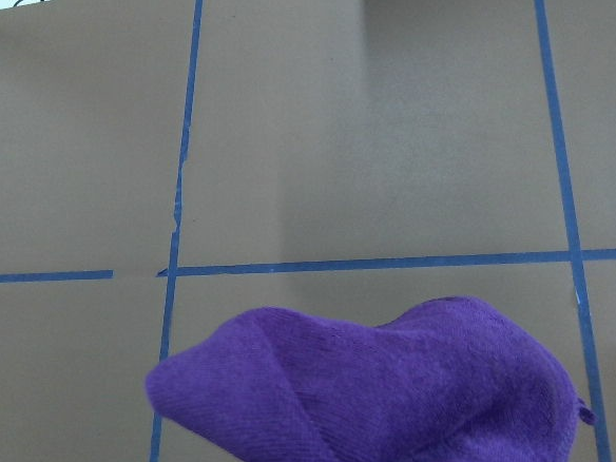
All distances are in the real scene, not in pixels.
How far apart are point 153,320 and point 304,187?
21.4 centimetres

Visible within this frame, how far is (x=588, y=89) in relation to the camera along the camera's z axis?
0.489 metres

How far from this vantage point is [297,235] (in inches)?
20.12

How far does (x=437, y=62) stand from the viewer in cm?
53.3

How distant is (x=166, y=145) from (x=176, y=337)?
0.741 ft

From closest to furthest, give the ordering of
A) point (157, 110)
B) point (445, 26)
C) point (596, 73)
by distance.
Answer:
point (596, 73)
point (445, 26)
point (157, 110)

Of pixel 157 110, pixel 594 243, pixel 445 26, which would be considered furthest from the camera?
pixel 157 110

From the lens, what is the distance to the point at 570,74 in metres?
0.498

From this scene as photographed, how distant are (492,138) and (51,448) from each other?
21.83 inches

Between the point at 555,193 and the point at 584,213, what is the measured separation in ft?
0.103

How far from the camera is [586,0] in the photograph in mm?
516

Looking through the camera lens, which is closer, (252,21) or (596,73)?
(596,73)

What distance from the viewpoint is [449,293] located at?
1.523ft

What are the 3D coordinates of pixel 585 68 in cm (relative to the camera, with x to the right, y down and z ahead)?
(28.1, -16.5, 49.6)

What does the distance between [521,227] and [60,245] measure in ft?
1.654

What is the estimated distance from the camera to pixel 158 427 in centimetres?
48.4

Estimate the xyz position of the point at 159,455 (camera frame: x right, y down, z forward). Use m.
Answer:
(-0.145, 0.220, 0.476)

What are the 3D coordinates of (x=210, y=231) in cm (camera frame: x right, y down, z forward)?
(-10.7, 0.1, 53.3)

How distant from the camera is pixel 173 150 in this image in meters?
0.573

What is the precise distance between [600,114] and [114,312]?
0.540m

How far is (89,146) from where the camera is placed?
0.601 meters

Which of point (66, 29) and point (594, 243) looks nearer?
point (594, 243)
